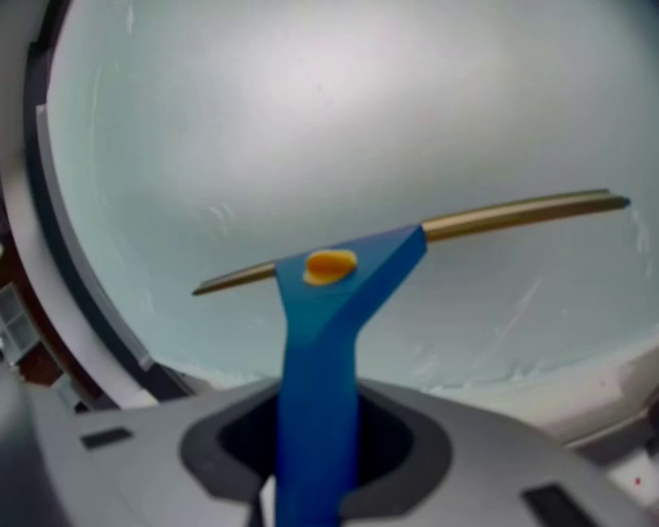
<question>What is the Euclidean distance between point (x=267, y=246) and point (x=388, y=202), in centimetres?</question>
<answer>9.2 centimetres</answer>
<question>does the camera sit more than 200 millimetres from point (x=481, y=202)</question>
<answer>No</answer>
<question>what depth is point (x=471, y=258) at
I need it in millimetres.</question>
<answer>105 millimetres</answer>
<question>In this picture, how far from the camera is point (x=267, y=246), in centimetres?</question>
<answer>14.5 centimetres</answer>
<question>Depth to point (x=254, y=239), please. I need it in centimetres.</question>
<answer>14.5 centimetres</answer>
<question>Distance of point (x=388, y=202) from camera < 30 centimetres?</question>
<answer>Yes</answer>
